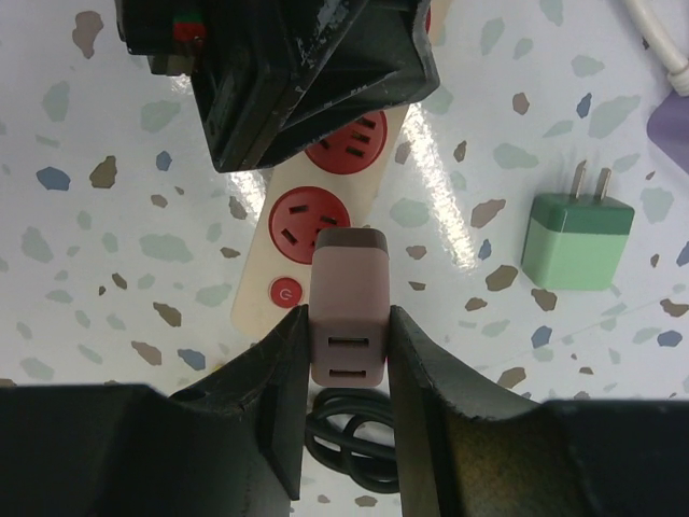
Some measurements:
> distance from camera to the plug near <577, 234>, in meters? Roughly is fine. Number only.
0.20
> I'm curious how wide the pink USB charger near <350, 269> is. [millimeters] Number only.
24
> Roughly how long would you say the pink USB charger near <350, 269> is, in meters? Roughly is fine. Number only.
0.05
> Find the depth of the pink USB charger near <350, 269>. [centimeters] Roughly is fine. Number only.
14
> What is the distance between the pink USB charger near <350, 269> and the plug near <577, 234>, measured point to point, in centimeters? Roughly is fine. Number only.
13
